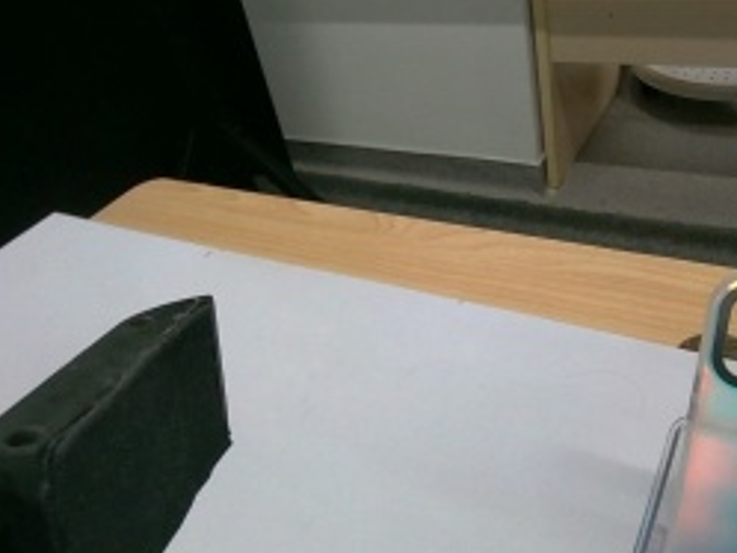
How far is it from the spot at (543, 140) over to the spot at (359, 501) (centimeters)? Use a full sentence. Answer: The actual distance between the spot at (543, 140) and the spot at (359, 501) is close to 132.1 cm.
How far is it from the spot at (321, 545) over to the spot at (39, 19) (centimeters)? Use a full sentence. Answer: The actual distance between the spot at (321, 545) and the spot at (39, 19) is close to 119.8 cm.
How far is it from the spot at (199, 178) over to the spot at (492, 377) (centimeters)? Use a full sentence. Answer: The actual distance between the spot at (199, 178) and the spot at (492, 377) is close to 137.8 cm.
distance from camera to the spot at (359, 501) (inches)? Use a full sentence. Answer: The z-distance from the camera to the spot at (359, 501) is 11.7 in.
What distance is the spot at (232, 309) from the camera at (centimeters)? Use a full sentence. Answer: The depth of the spot at (232, 309) is 43.5 cm.
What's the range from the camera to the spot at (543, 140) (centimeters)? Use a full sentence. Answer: The spot at (543, 140) appears at a camera distance of 147.7 cm.
